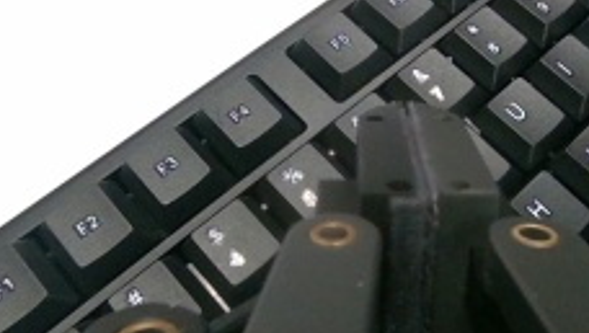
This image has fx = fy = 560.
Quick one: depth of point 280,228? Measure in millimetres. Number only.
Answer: 114
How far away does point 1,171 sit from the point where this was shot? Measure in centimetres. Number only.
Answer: 14.3
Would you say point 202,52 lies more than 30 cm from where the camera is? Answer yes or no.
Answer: no
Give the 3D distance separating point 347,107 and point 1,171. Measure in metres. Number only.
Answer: 0.084
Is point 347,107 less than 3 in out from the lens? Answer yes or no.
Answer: no
